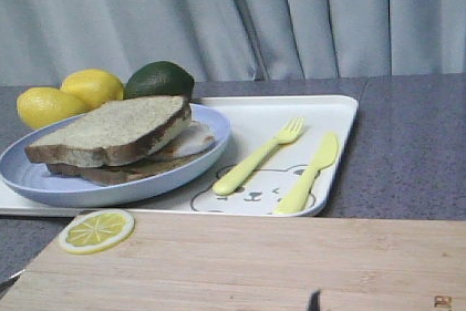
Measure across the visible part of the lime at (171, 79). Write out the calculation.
Real size ≈ 7.4 cm
Opposite edges: (130, 79), (194, 80)
Size in pixels = √((194 − 130)² + (80 − 79)²) = 64 px
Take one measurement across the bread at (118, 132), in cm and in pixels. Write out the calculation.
Real size ≈ 13.3 cm
Opposite edges: (58, 163), (186, 99)
Size in pixels = √((186 − 58)² + (163 − 99)²) = 143 px
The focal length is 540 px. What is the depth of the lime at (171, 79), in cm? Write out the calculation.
Depth = focal length × real size ÷ size in pixels = 540 × 7.4 ÷ 64 = 62.4 cm
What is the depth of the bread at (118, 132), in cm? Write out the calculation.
Depth = focal length × real size ÷ size in pixels = 540 × 13.3 ÷ 143 = 50.2 cm
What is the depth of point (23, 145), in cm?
57.1
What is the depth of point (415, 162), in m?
0.518
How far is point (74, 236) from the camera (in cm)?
43.7
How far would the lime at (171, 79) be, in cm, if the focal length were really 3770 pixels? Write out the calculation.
Depth = focal length × real size ÷ size in pixels = 3770 × 7.4 ÷ 64 = 435.9 cm
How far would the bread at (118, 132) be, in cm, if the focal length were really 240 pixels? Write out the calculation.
Depth = focal length × real size ÷ size in pixels = 240 × 13.3 ÷ 143 = 22.3 cm
